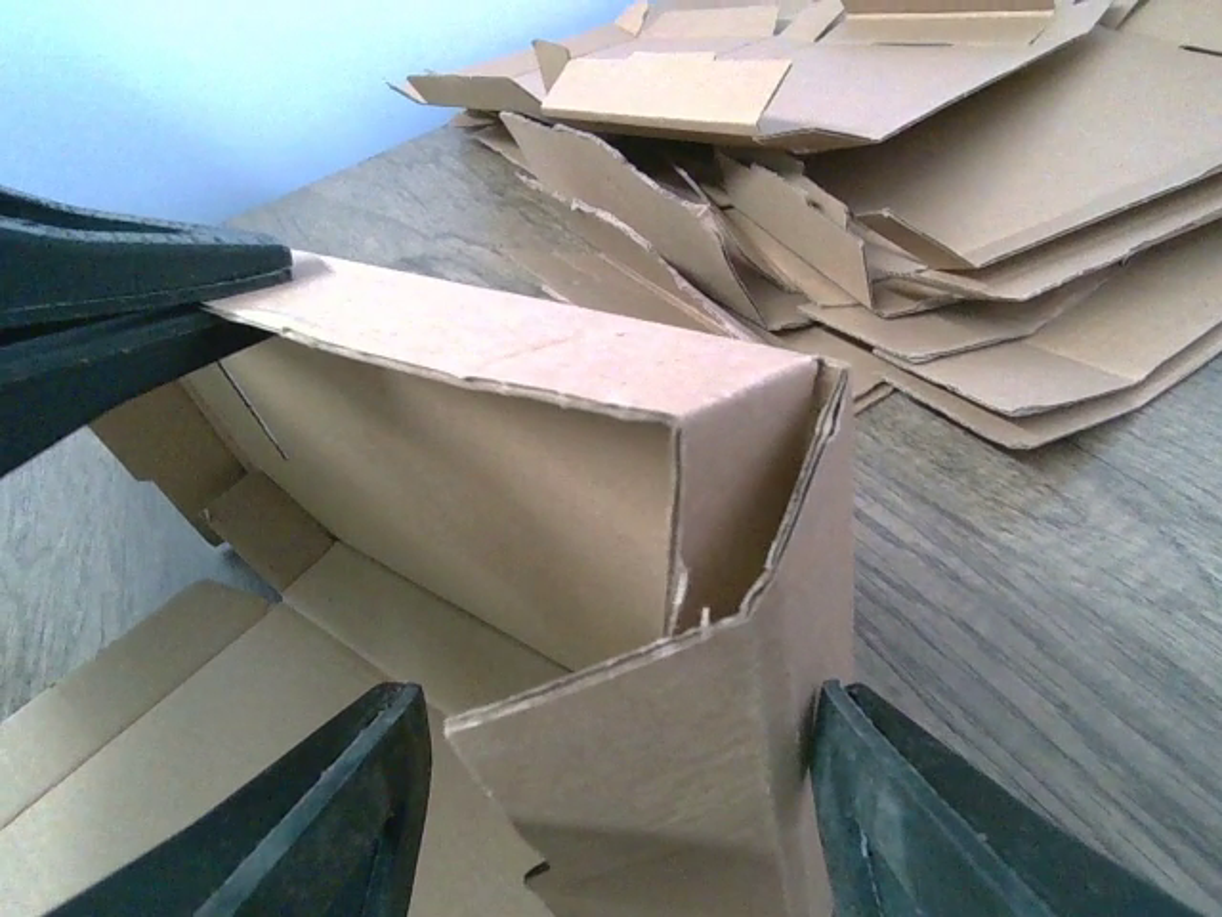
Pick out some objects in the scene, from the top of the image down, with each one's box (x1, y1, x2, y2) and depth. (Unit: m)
flattened cardboard sheet: [718, 0, 1109, 151]; 0.365 m
flattened cardboard sheet: [391, 15, 636, 115]; 0.382 m
flattened cardboard sheet: [808, 29, 1222, 269]; 0.324 m
flattened cardboard sheet: [542, 52, 790, 138]; 0.298 m
flattened cardboard sheet: [504, 115, 806, 327]; 0.260 m
flattened cardboard sheet: [720, 157, 871, 304]; 0.299 m
flattened cardboard sheet: [874, 174, 1222, 311]; 0.254 m
flattened cardboard sheet: [510, 203, 764, 342]; 0.336 m
flattened cardboard sheet: [724, 210, 855, 306]; 0.322 m
flattened cardboard sheet: [903, 224, 1222, 416]; 0.255 m
flattened cardboard sheet: [810, 271, 1109, 363]; 0.259 m
flattened cardboard sheet: [888, 331, 1222, 451]; 0.216 m

